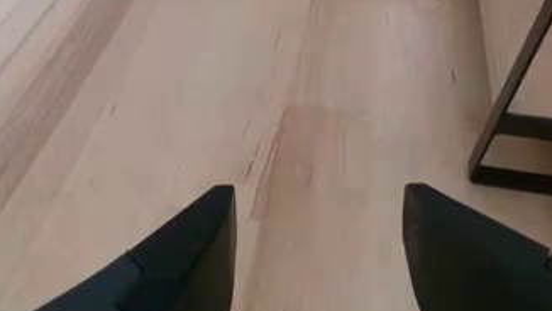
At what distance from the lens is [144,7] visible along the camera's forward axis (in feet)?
1.111

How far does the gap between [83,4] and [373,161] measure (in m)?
0.210

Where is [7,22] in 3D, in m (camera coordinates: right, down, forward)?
(-0.164, -0.081, 0.327)

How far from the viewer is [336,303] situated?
8.55 inches

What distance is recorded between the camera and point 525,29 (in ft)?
0.842

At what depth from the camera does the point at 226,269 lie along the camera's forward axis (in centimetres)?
9.2

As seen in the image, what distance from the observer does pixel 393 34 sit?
325 mm

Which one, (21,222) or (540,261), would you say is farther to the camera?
(21,222)

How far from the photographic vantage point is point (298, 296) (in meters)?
0.218

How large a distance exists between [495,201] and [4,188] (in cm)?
22.2

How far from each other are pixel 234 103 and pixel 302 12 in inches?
3.55

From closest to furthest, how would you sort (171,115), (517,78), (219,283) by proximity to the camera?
(219,283) < (517,78) < (171,115)

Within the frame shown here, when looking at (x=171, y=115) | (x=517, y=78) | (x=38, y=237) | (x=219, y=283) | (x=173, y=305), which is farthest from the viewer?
(x=171, y=115)

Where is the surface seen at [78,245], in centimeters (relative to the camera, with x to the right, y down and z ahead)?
(-8.2, 3.7, 23.1)

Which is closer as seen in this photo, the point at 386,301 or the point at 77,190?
the point at 386,301

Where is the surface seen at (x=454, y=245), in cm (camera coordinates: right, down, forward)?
(2.7, 1.4, 8.4)

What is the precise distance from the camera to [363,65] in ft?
1.006

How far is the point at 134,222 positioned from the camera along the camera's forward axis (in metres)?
0.239

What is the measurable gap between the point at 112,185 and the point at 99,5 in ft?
0.473

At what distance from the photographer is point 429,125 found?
10.93 inches

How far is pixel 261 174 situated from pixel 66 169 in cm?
9.1

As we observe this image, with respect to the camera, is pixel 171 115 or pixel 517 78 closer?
pixel 517 78

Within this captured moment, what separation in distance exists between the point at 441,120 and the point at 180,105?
0.134 m
